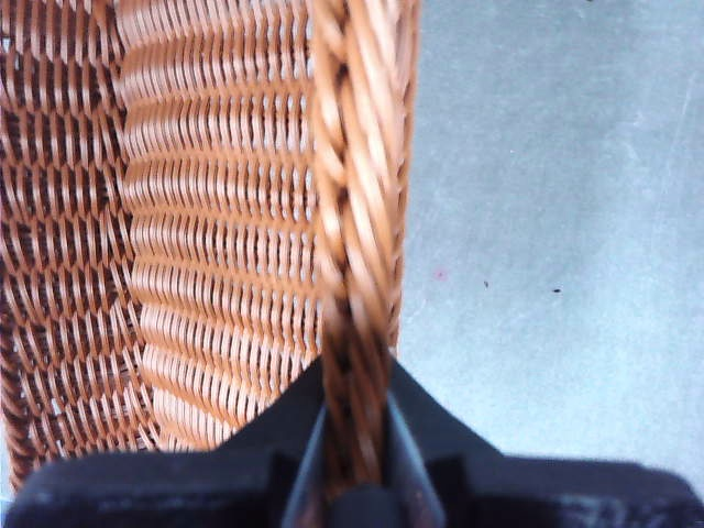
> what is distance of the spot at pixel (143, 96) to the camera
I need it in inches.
8.9 in
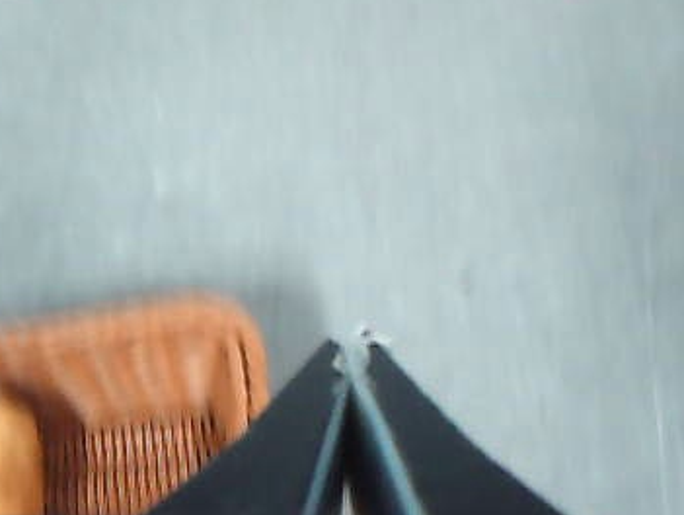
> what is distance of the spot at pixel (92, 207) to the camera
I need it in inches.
20.1 in
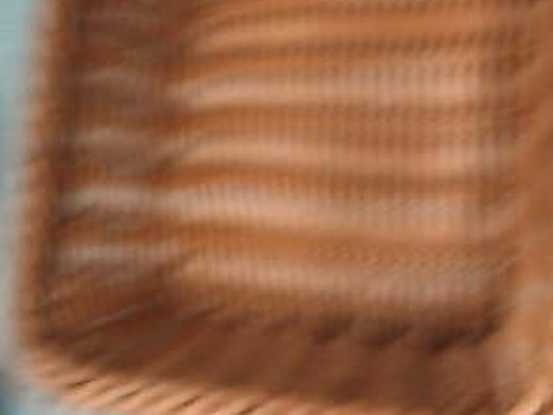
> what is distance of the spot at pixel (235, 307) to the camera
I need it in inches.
12.4 in
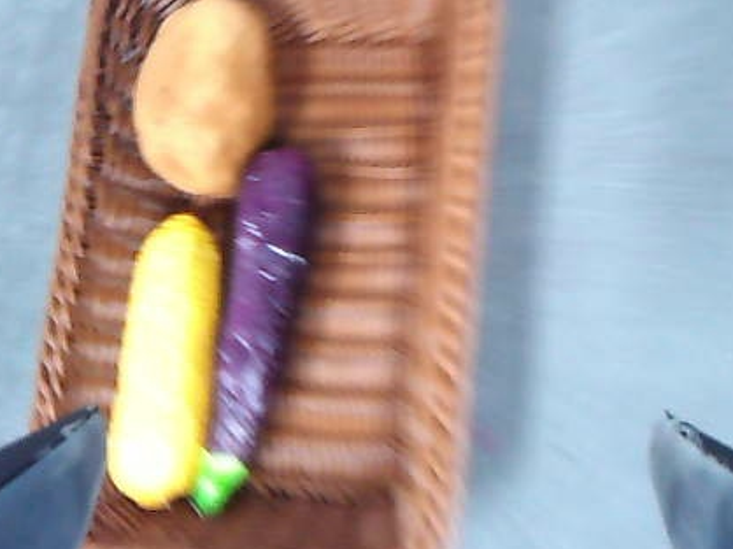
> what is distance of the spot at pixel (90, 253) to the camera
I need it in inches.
14.5 in
